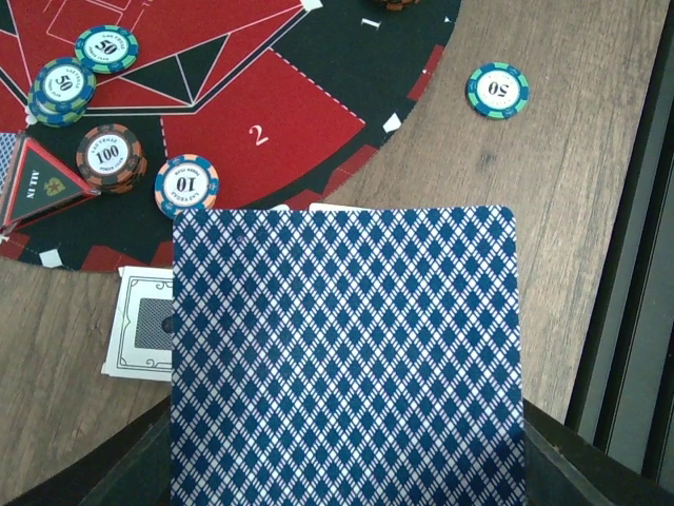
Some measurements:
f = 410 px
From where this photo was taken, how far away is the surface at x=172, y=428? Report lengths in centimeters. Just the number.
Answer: 7.0
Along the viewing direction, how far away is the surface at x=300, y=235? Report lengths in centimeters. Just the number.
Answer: 7.5
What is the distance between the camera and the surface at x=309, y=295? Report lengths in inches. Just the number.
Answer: 2.9
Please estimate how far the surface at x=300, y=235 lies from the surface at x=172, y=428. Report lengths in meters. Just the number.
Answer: 0.040
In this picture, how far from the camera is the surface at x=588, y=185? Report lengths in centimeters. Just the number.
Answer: 26.2
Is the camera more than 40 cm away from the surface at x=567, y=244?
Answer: Nope.
